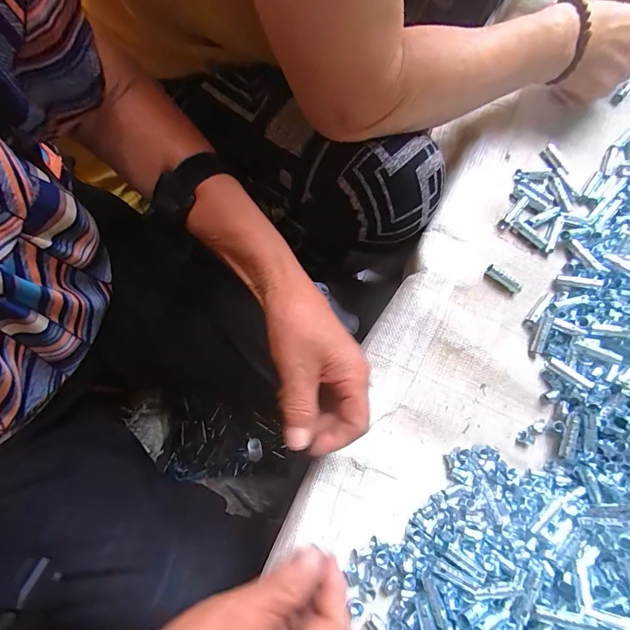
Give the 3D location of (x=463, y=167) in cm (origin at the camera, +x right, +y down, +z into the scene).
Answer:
(15.9, -15.6, 40.3)

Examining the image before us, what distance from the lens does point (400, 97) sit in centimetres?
31.0

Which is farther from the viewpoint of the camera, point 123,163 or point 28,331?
point 123,163

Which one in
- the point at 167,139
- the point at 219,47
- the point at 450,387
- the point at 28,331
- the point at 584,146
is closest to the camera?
the point at 28,331

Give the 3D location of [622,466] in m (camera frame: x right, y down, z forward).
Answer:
(0.270, 0.134, 0.310)

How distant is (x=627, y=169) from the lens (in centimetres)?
43.0

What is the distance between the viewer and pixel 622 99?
0.460m

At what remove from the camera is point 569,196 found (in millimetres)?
409

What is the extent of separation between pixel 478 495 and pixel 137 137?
0.405m

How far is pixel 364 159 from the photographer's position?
0.335 metres

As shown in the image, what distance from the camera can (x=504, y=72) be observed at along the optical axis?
35.2cm

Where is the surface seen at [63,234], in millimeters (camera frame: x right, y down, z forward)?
(-177, -55, 262)

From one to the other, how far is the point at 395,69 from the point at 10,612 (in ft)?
1.505

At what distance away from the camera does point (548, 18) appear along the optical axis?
0.351 meters

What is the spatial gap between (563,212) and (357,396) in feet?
1.070

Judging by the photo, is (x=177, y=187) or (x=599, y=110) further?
(x=599, y=110)

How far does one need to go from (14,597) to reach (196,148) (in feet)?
1.088

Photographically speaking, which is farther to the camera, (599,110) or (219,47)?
(599,110)

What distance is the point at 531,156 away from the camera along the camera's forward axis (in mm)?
420

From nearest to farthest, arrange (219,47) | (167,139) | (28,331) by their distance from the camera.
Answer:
(28,331), (167,139), (219,47)

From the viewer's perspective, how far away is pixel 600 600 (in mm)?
266

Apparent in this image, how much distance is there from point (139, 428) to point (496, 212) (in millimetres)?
483

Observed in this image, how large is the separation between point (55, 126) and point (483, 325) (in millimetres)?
380
